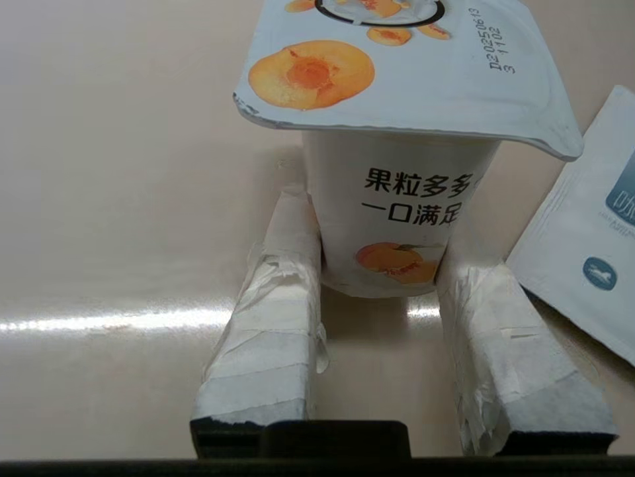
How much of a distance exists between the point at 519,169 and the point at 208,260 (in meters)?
0.127

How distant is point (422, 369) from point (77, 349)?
0.100 metres

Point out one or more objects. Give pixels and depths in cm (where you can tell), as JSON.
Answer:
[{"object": "desk", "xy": [79, 199], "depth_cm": 14.2}, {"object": "cup", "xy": [401, 199]}]

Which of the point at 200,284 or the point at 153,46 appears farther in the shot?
the point at 153,46

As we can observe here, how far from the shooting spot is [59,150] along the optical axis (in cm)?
14.9

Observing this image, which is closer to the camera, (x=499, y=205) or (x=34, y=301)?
(x=34, y=301)

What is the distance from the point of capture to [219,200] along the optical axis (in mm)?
149

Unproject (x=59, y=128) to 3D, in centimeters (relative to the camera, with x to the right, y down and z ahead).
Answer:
(-8.9, -3.8, 15.3)

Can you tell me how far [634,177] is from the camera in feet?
0.577

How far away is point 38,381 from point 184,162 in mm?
79

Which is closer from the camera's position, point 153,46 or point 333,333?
point 333,333

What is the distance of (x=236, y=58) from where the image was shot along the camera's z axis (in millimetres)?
180

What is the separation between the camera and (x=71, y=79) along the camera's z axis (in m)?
0.163

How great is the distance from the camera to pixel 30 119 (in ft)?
0.500

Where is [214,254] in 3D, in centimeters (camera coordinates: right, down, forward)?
(-3.3, 0.5, 14.0)

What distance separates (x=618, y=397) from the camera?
0.443 feet

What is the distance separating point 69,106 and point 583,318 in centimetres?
19.4

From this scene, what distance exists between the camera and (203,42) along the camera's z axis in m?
0.180
